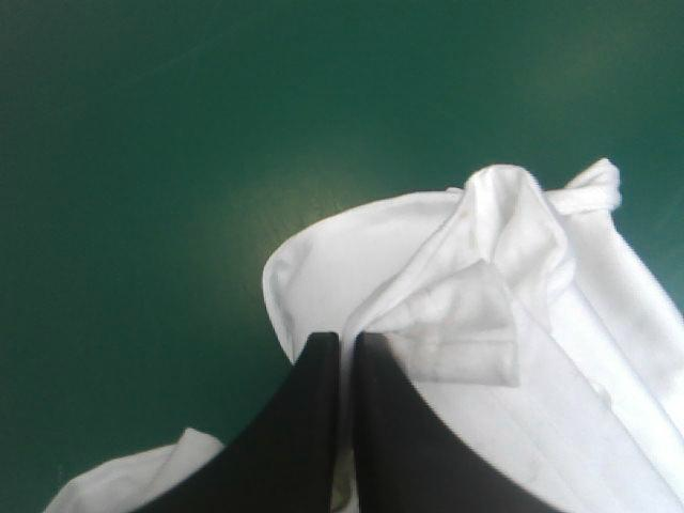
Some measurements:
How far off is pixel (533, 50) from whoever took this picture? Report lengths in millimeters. 270
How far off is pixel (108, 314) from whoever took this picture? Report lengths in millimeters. 295
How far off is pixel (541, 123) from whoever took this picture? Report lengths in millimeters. 256
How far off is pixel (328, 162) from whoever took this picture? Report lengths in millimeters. 284
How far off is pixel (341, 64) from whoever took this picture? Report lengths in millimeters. 303
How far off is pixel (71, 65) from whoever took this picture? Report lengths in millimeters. 368
